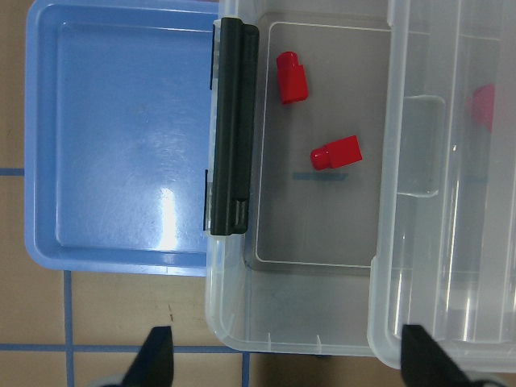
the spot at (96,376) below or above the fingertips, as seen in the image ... below
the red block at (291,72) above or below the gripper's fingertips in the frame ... above
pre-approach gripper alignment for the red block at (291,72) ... 0.025 metres right, 0.173 metres up
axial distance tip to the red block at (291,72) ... 0.301 metres
